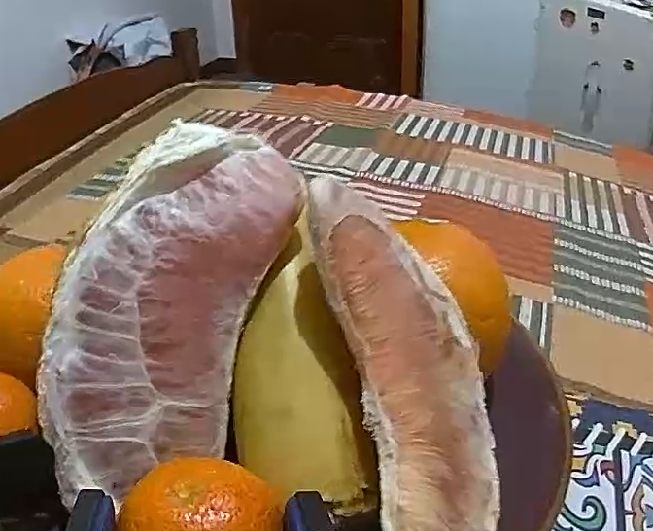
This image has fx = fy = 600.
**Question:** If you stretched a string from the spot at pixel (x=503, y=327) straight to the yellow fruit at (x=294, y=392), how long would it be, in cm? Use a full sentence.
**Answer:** The spot at pixel (x=503, y=327) and the yellow fruit at (x=294, y=392) sit about 8.0 cm from each other.

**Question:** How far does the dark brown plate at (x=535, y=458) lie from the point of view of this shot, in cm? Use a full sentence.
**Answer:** Judging by eye, the dark brown plate at (x=535, y=458) is 17.0 cm from the camera.

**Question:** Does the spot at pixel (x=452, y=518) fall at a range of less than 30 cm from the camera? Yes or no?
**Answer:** Yes

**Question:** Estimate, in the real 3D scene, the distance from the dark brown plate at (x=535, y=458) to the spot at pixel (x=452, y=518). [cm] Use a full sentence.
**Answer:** From the dark brown plate at (x=535, y=458) to the spot at pixel (x=452, y=518) it is 5.9 cm.

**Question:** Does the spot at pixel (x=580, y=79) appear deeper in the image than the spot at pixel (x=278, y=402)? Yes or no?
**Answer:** Yes

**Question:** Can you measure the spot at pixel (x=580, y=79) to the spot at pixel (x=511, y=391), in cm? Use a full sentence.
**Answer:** The segment joining the spot at pixel (x=580, y=79) and the spot at pixel (x=511, y=391) has a length of 154.4 cm.

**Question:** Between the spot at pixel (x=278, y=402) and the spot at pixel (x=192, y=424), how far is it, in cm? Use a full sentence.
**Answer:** Measured point to point, the spot at pixel (x=192, y=424) and the spot at pixel (x=278, y=402) are 2.2 cm apart.

